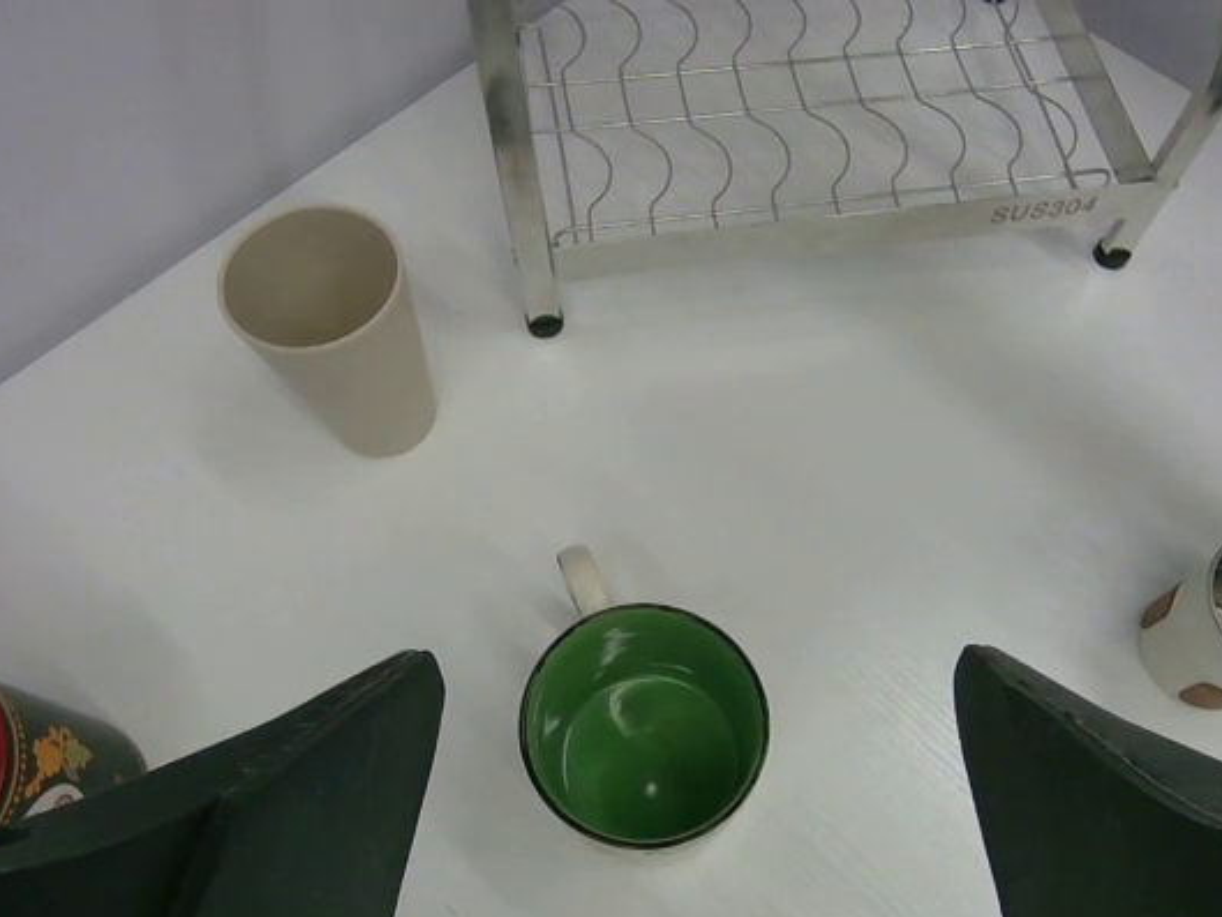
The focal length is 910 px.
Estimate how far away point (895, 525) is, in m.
0.523
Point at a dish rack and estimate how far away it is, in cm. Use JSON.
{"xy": [664, 128], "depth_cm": 57.2}
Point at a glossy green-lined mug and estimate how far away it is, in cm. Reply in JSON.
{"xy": [643, 721], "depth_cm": 46.8}
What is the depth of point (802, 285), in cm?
58.6
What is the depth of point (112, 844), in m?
0.072
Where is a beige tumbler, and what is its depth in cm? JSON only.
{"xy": [315, 287], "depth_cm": 47.6}
